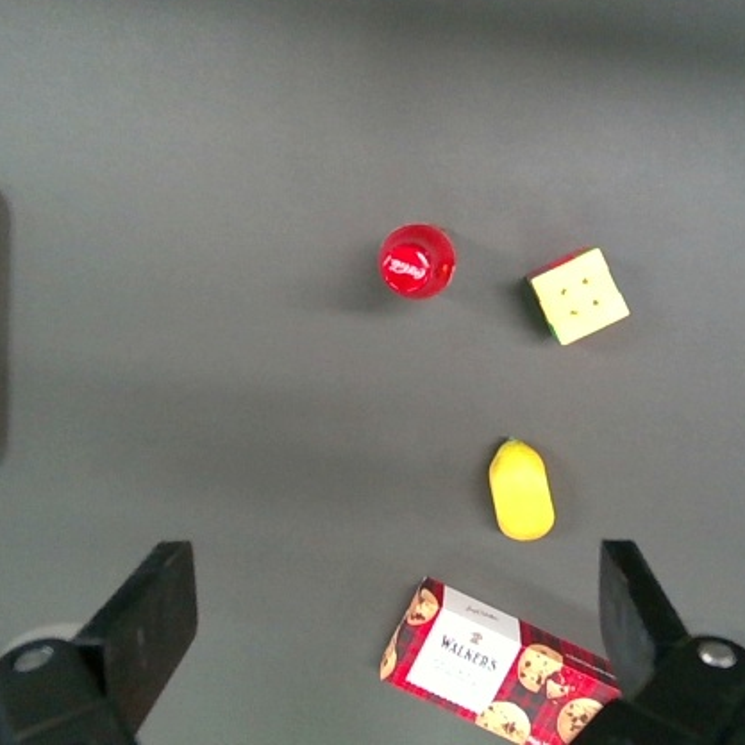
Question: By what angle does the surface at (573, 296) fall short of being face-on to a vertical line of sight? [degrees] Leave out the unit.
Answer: 2

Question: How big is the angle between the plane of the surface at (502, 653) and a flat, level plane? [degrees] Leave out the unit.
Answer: 5

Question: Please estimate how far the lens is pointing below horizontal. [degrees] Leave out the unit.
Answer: 77

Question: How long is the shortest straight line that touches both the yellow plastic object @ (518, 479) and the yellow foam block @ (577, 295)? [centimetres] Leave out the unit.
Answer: 8.4

